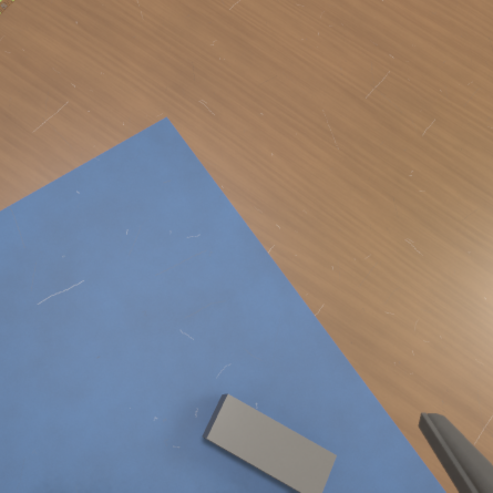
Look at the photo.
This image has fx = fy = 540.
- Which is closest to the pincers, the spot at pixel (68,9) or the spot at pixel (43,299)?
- The spot at pixel (43,299).
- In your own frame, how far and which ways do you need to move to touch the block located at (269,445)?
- Right: 5.8cm; down: 17.2cm; forward: 17.3cm.
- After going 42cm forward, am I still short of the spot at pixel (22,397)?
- No.
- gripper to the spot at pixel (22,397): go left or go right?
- Left.
